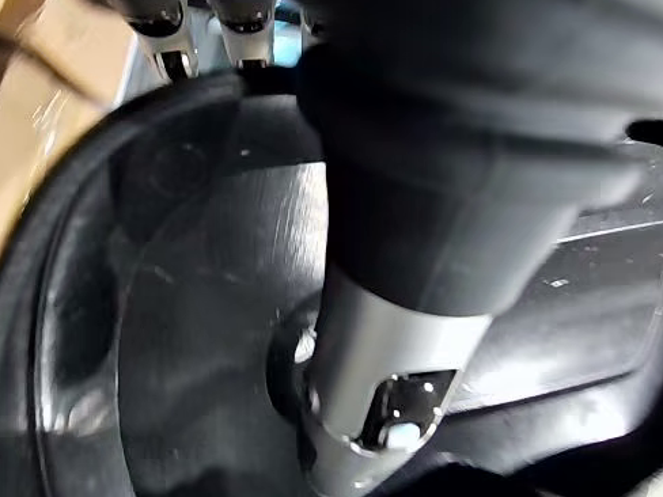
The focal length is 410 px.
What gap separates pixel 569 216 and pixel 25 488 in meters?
0.179

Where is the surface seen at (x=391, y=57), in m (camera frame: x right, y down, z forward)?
(0.009, -0.030, 0.064)

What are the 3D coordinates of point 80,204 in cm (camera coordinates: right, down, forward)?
(-7.5, -1.3, 11.8)

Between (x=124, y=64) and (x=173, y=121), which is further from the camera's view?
(x=124, y=64)

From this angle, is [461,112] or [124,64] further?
[124,64]

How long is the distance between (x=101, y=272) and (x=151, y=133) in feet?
0.168

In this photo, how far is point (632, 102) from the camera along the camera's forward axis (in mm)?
65

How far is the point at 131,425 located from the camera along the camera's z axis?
6.51 inches

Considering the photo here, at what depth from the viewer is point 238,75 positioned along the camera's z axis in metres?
0.106

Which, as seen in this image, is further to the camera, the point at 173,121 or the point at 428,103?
the point at 173,121

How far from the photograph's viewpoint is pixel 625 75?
62mm

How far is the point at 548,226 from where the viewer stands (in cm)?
7.5

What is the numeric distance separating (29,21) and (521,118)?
42.9cm

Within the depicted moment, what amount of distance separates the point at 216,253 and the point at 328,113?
8.8 centimetres

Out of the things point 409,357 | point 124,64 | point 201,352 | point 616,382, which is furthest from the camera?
point 124,64

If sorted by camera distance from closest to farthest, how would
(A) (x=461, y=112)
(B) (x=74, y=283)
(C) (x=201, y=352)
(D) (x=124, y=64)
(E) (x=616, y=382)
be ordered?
(A) (x=461, y=112)
(B) (x=74, y=283)
(C) (x=201, y=352)
(E) (x=616, y=382)
(D) (x=124, y=64)

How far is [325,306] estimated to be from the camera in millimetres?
98

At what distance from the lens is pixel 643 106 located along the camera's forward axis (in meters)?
0.065

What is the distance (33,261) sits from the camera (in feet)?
0.361

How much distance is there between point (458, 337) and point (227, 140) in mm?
86

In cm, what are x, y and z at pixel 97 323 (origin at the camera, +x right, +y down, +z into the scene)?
(-7.4, 2.4, 12.7)

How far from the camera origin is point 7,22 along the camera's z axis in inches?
12.28

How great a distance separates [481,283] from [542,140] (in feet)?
0.092
